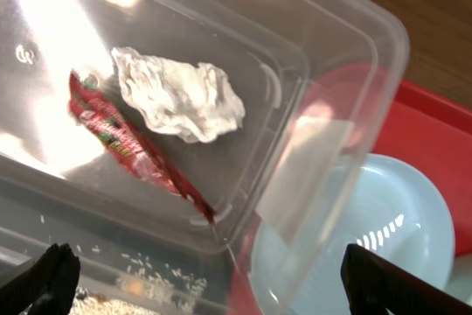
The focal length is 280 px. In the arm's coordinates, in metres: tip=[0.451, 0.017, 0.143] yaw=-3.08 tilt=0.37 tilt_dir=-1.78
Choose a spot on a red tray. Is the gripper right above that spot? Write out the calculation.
Red tray: pixel (433, 136)
Spot straight below the gripper: (191, 181)
Gap right in the image: about 0.224 m
Gap up in the image: about 0.040 m
Image right, in the arm's axes = (cos(yaw), sin(yaw)) = (cos(-3.08), sin(-3.08)) = (-0.998, -0.062)
Image up, in the arm's axes = (-sin(yaw), cos(yaw)) = (0.062, -0.998)
Move = gap right * image right + gap up * image up = 0.224 * (-0.998, -0.062) + 0.040 * (0.062, -0.998) = (-0.221, -0.054) m
Target = tip + move = (0.451, 0.017) + (-0.221, -0.054) = (0.230, -0.037) m
Length of the move = sqrt((-0.221)^2 + (-0.054)^2) = 0.228 m
Lined up (within 0.02 m)? 0.228 >= 0.02, so no
